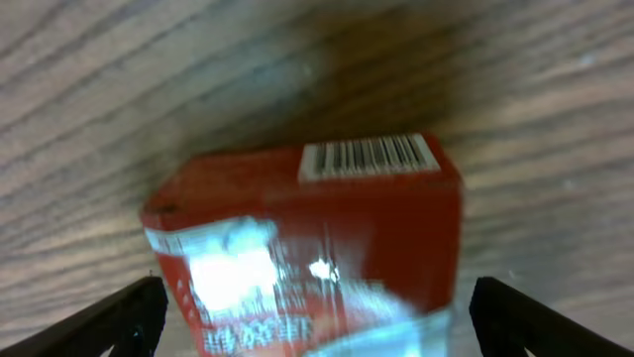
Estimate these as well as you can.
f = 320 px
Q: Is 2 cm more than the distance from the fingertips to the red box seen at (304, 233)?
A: No.
